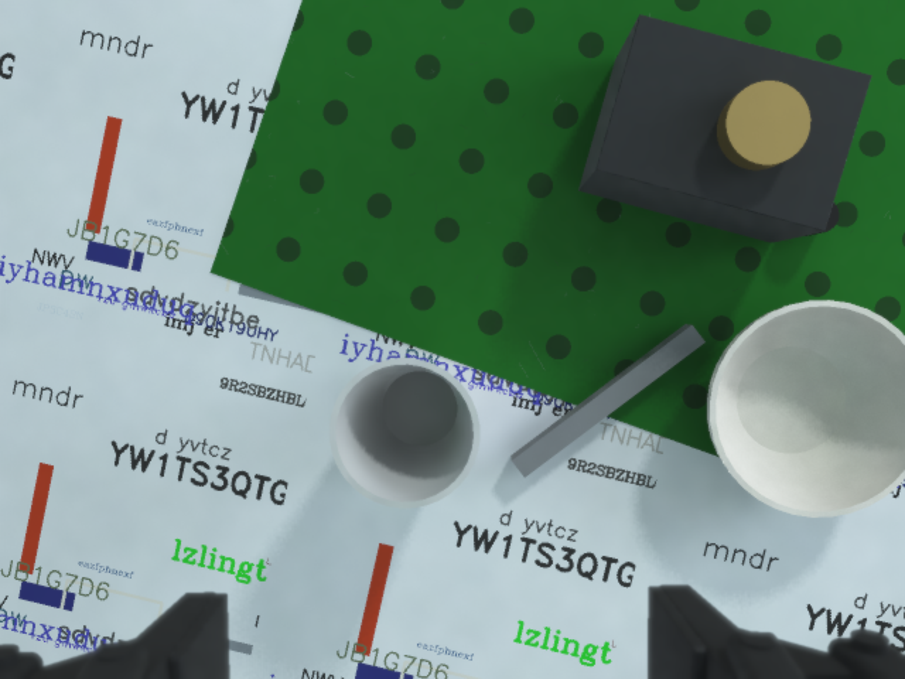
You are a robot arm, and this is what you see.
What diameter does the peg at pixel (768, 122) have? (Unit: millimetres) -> 37
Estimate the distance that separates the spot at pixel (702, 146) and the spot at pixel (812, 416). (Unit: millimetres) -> 167
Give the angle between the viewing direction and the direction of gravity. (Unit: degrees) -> 4
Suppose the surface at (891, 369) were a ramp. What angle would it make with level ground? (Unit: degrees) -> 63
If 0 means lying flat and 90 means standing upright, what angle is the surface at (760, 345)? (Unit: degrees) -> 41
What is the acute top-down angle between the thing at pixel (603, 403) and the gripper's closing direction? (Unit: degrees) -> 37
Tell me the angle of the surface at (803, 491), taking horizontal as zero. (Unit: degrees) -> 62
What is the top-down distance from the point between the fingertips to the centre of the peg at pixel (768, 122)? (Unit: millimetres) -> 190
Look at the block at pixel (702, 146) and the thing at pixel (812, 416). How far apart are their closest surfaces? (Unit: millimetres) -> 32
